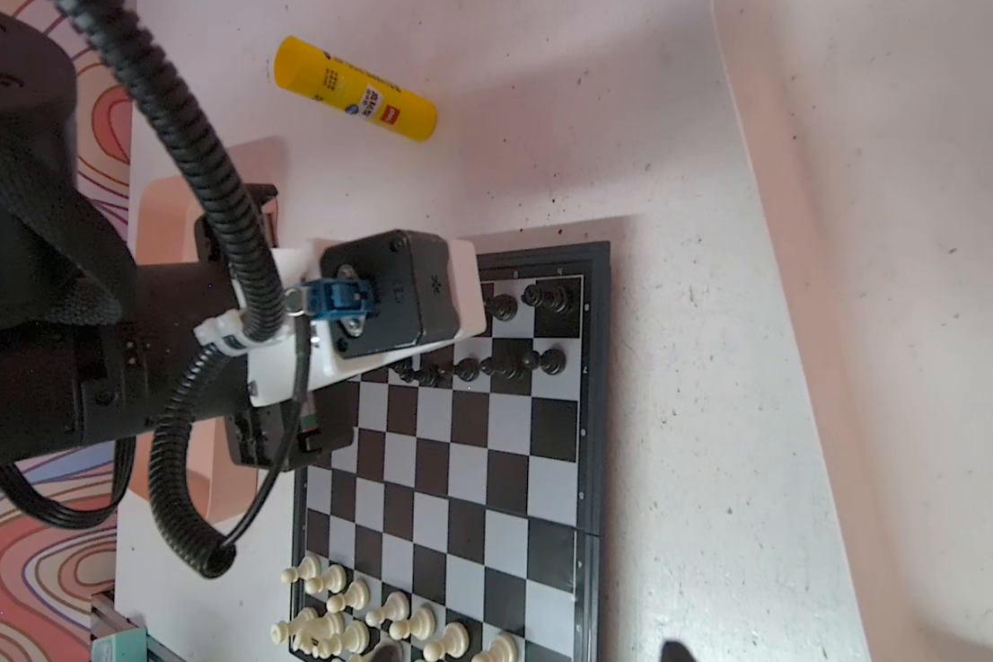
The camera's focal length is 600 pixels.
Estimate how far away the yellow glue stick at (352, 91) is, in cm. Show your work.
Actual size ≈ 9.8 cm
Endpoints: (275, 56), (434, 129)
Size in pixels = √((434 - 275)² + (129 - 56)²) = 175 px
Depth = focal length · actual size / size in pixels = 600 · 9.8 / 175 = 33.6 cm
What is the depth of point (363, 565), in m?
0.376
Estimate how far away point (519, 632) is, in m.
0.299
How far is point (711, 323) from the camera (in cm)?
26.5
